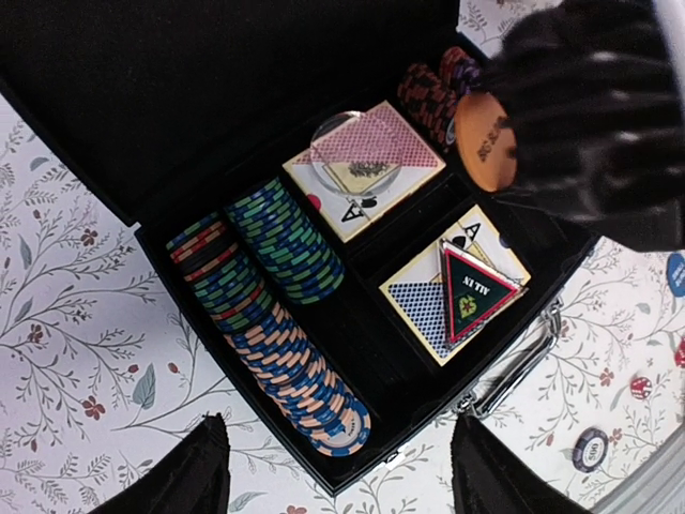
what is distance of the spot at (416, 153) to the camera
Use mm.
Roughly 238 millimetres from the viewpoint.
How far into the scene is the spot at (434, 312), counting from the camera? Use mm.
About 219 millimetres.
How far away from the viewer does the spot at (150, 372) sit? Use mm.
Roughly 218 millimetres from the viewpoint.
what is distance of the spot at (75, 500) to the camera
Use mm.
Depth: 188 millimetres.
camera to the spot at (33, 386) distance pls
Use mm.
It's about 203 millimetres away.
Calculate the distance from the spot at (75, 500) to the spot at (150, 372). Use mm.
It's about 142 millimetres.
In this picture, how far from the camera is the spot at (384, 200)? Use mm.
I'd estimate 229 millimetres.
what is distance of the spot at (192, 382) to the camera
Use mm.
That's 220 millimetres.
